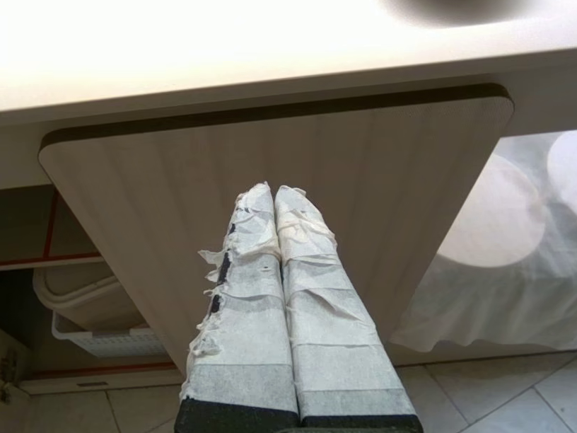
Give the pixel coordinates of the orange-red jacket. I can't find the orange-red jacket in this picture.
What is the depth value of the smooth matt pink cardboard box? I can't find the smooth matt pink cardboard box in this picture.
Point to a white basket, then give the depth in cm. (100, 335), 91.2 centimetres
